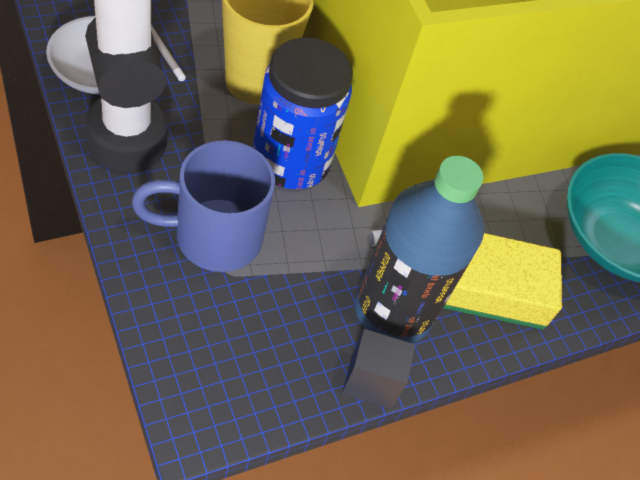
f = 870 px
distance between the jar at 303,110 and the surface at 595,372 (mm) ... 1282
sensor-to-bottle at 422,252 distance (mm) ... 606
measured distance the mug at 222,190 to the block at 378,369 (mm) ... 215
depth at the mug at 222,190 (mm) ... 748
